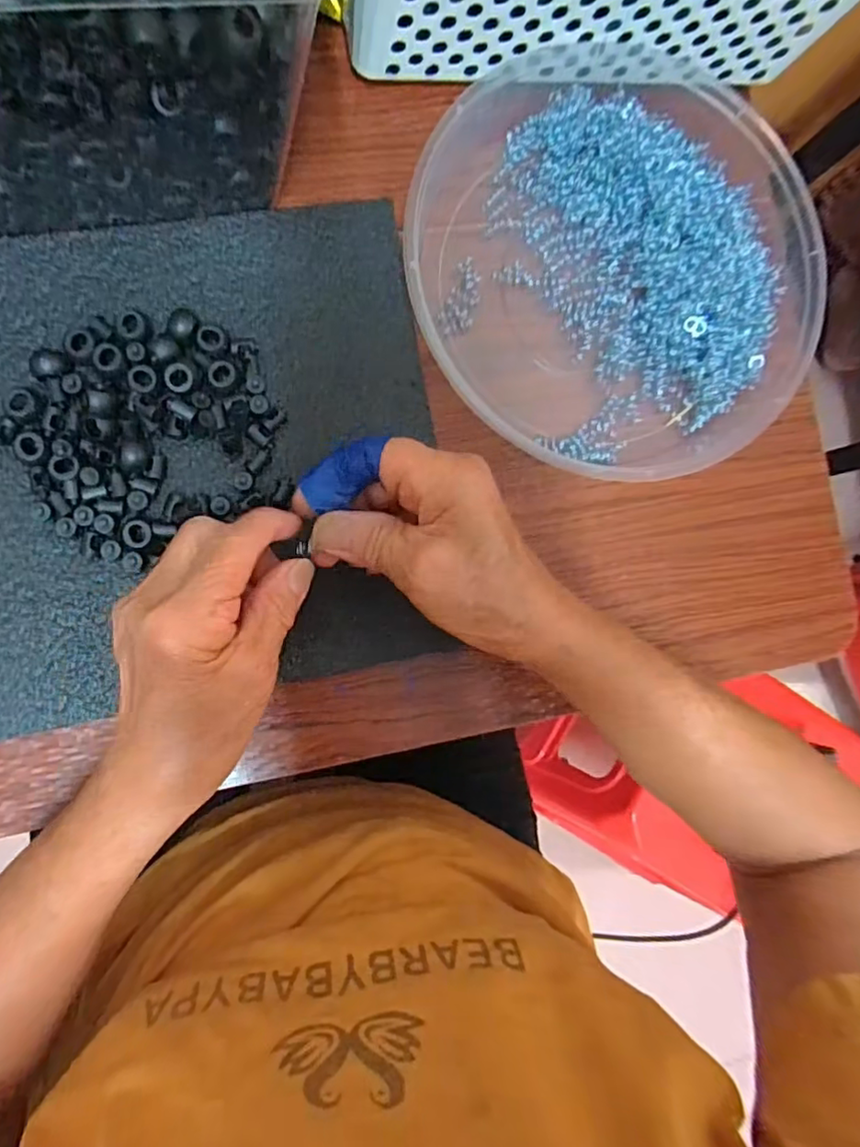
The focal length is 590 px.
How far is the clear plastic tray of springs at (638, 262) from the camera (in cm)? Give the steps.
Edges: (622, 44), (622, 483)
Actual size ≈ 24.6 cm
Apparent size = 483 − 44 = 439 px
Depth = focal length × actual size / apparent size = 590 × 24.6 / 439 = 33.1 cm
